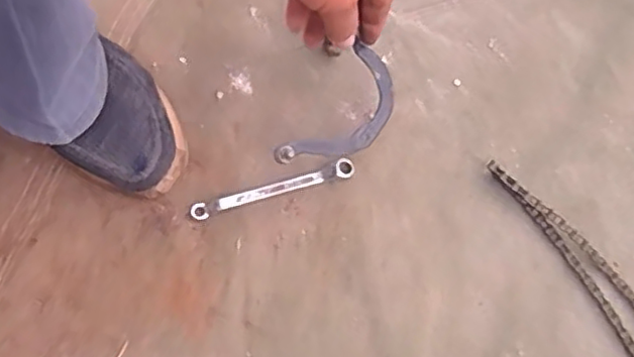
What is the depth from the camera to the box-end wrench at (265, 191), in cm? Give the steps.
Edge pixels: (188, 213), (354, 165)
Physical size across the view ~ 14.6 cm
Size in pixels = sqrt((354 - 188)**2 + (213 - 165)**2) = 173 px
Focal length ~ 660 px
Distance from the camera = focal length * physical size / size in pixels = 660 * 14.6 / 173 = 55.7 cm
